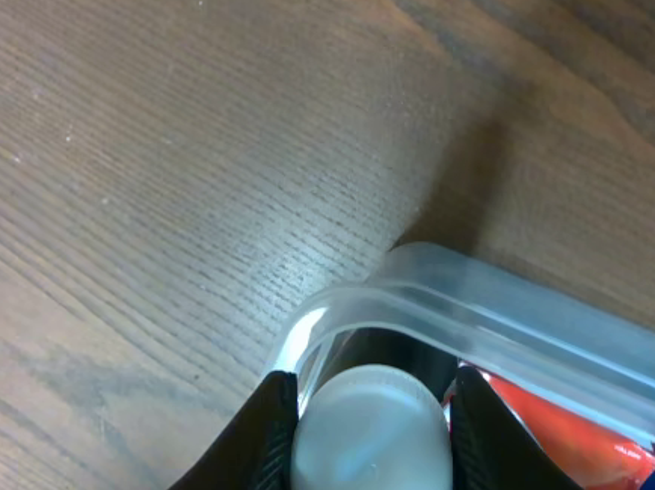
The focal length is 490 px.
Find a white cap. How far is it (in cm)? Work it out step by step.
Pixel: (372, 445)
Edge pixels: (298, 428), (447, 428)
Size in the image = 447 - 298 = 149 px
Physical size: about 2.4 cm
Depth = focal length * physical size / size in the image = 490 * 2.4 / 149 = 7.9 cm
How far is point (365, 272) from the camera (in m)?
0.20
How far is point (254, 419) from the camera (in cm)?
7.3
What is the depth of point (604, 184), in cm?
17.8
